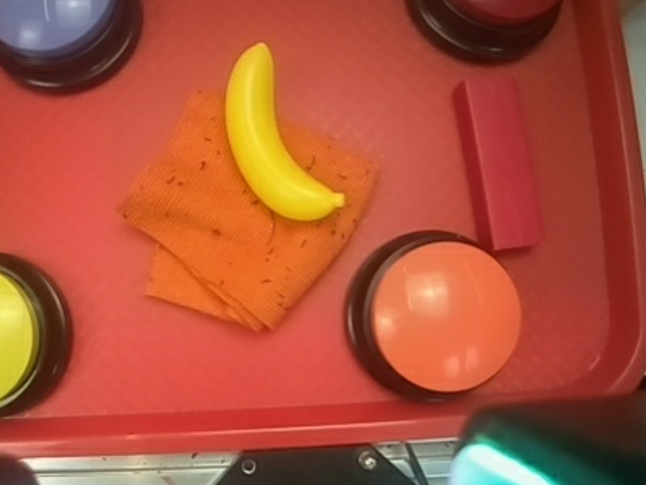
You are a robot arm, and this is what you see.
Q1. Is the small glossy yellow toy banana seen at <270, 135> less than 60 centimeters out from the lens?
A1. yes

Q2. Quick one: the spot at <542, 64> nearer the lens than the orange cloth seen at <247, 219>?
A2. no

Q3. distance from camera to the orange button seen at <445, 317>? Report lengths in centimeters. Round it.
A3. approximately 25 centimeters

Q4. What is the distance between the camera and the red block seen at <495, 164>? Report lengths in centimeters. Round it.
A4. approximately 29 centimeters

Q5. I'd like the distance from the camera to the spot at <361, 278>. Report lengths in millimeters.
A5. approximately 270 millimeters

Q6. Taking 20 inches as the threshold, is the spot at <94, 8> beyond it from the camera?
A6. no

